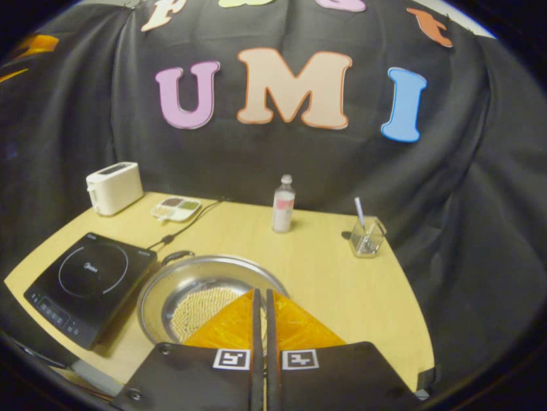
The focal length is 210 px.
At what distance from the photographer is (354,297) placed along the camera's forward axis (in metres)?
0.410

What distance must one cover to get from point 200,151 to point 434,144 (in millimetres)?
918

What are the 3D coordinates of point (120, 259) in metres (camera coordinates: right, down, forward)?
(-0.331, 0.134, 0.349)

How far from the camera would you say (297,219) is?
0.747m

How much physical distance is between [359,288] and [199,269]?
1.210 feet

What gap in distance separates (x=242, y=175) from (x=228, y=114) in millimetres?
268

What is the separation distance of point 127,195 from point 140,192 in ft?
0.274

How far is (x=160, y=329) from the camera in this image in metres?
0.255

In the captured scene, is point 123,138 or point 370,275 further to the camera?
point 123,138

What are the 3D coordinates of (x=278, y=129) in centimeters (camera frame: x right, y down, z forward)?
(1.8, -29.7, 67.6)

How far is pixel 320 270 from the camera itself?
1.630 ft

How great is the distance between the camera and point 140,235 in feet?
1.760

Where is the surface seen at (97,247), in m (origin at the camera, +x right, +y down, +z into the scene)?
(-0.418, 0.114, 0.360)

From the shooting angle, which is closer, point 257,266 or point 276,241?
point 257,266

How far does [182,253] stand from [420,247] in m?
0.979

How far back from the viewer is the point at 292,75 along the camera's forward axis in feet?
1.869

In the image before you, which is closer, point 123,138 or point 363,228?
point 363,228

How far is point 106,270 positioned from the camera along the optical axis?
1.010ft

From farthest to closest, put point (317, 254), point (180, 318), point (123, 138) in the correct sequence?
point (123, 138) → point (317, 254) → point (180, 318)

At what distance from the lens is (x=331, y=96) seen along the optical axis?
23.28 inches

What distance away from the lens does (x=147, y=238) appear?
1.751ft

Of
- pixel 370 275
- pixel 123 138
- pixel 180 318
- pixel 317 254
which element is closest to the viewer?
pixel 180 318

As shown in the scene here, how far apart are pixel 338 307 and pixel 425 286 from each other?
0.734 metres
